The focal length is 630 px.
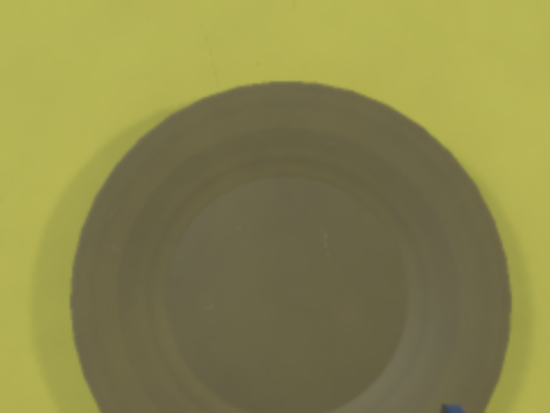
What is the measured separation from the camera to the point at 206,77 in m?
0.33

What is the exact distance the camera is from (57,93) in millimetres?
336

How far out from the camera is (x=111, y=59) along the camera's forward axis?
33.4cm

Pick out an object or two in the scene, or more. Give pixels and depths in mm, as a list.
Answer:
- plate (289,301): 321 mm

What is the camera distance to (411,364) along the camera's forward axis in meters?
0.31
